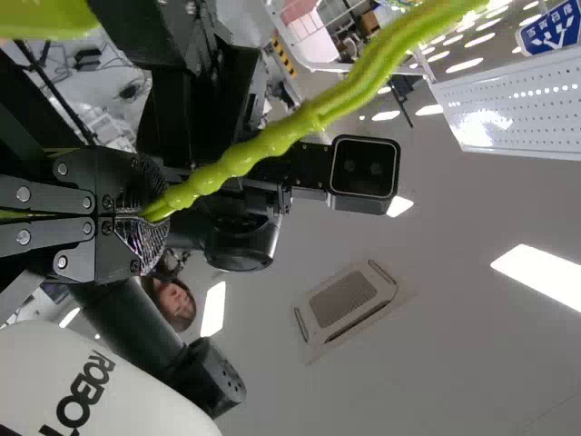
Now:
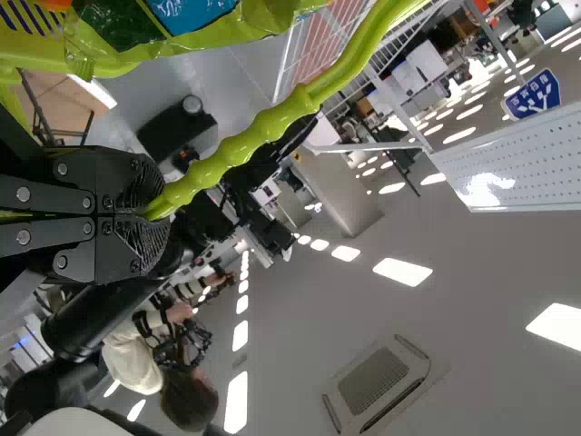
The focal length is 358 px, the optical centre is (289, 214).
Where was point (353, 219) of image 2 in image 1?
hidden
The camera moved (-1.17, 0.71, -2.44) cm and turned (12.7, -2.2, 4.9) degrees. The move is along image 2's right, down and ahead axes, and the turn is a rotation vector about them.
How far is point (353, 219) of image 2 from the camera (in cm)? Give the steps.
Match in image 1: hidden, so can't triangulate
Estimated depth ≈ 630.7 cm
